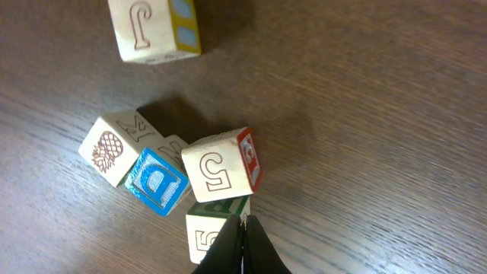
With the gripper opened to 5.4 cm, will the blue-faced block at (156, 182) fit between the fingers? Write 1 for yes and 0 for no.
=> 1
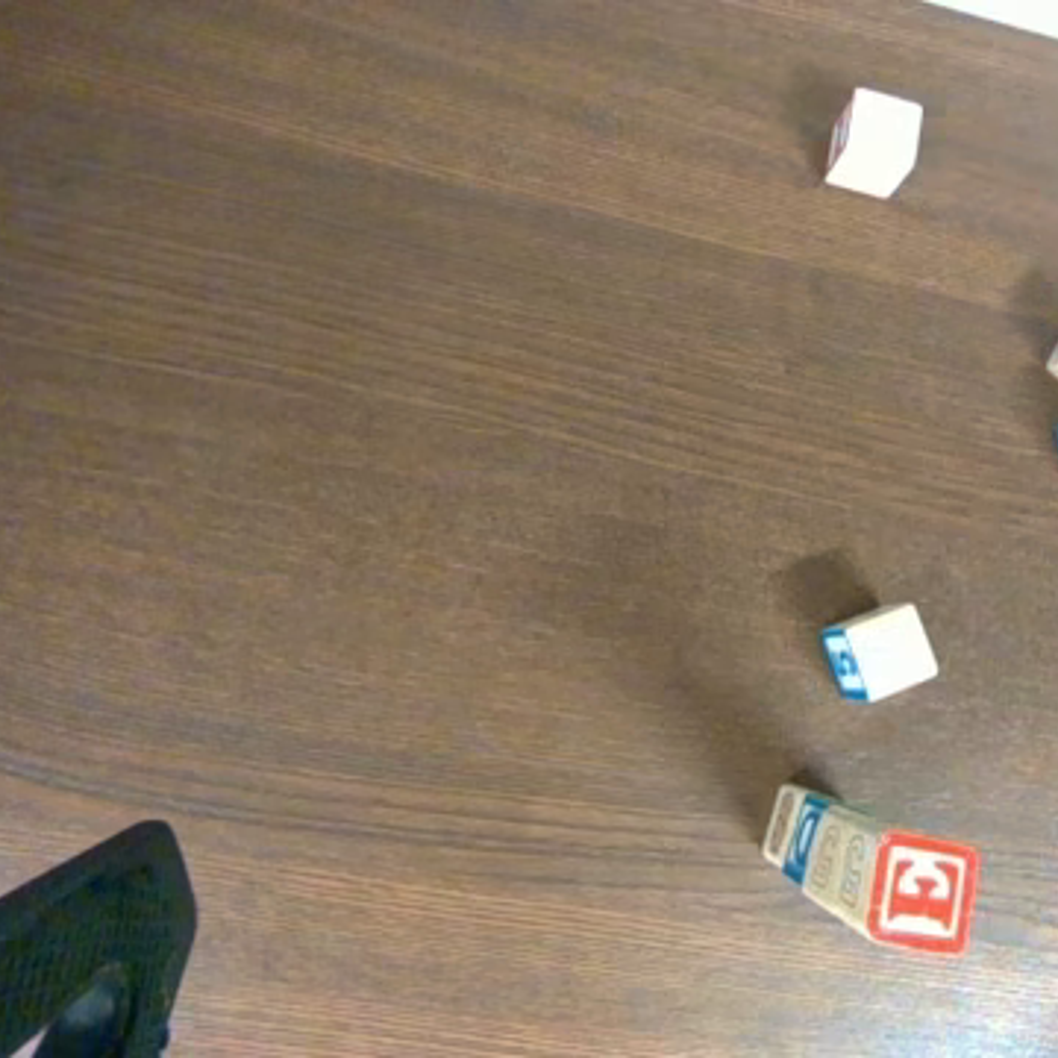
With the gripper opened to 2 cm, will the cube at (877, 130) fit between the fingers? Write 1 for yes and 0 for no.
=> 0
